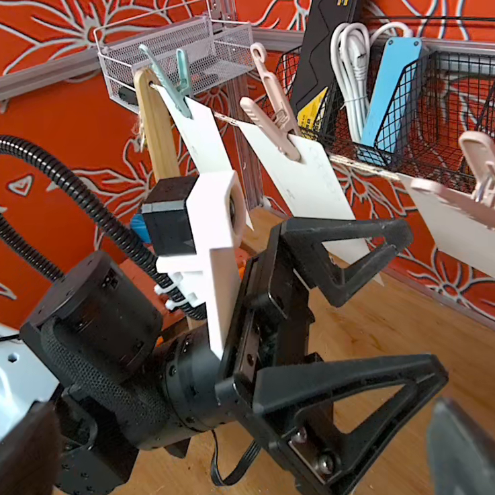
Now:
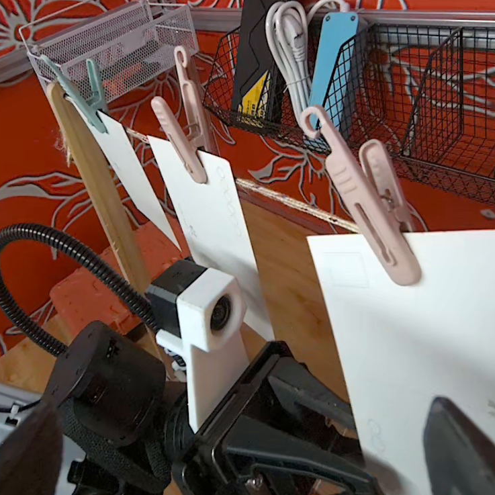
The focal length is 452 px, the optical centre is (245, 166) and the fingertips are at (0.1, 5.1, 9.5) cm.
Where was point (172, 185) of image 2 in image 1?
[266, 159]
